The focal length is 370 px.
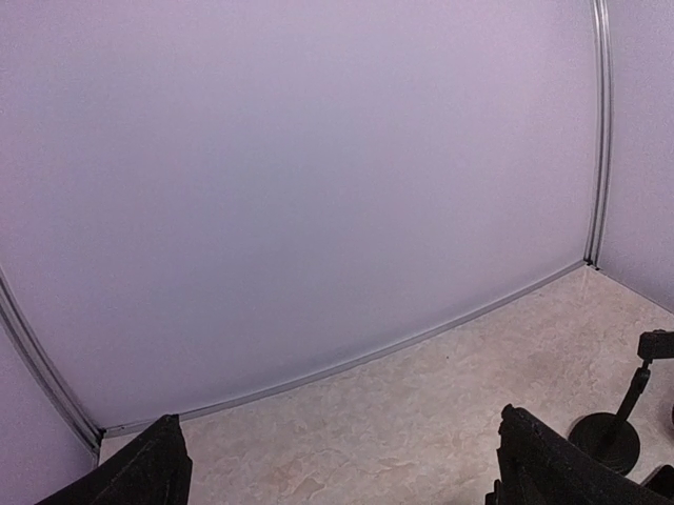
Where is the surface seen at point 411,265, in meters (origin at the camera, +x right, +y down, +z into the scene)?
(0.125, 0.021, 0.627)

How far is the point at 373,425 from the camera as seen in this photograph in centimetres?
50.4

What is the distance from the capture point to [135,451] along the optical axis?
0.229 feet

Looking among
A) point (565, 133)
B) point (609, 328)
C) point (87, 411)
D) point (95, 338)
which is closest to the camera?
point (95, 338)

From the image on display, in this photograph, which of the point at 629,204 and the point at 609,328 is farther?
the point at 629,204

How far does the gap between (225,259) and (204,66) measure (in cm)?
26.4

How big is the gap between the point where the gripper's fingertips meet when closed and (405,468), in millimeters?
417

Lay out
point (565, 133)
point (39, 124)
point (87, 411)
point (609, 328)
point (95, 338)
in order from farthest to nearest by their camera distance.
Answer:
point (565, 133)
point (609, 328)
point (87, 411)
point (95, 338)
point (39, 124)

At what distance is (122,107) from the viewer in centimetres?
38.6

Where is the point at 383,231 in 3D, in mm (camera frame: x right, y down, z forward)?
(72, -33, 584)

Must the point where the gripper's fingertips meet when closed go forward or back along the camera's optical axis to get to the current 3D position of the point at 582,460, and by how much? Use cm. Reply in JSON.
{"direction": "back", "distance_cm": 3.5}

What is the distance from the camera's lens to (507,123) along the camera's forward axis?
589 millimetres

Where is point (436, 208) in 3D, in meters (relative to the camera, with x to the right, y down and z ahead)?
(0.163, -0.074, 0.602)

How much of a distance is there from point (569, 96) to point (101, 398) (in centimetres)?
105.8

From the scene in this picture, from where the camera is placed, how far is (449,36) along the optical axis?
49.3 cm

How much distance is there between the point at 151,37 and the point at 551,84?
27.04 inches

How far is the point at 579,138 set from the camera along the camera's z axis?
670 millimetres

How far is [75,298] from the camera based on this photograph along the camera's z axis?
44.7 cm

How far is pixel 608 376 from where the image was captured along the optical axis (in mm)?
479

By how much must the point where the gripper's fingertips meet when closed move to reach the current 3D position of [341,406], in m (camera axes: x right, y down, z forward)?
(0.004, 0.188, 0.452)

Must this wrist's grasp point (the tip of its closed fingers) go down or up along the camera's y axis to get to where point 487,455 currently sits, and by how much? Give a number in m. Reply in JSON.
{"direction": "down", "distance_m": 0.219}

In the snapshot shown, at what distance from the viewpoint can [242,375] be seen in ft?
1.952

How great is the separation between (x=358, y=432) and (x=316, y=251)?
0.276 metres

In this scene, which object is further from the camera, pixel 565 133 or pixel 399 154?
pixel 565 133

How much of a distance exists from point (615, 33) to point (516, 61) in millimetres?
329

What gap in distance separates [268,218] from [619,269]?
0.850m

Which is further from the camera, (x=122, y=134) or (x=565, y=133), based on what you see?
(x=565, y=133)
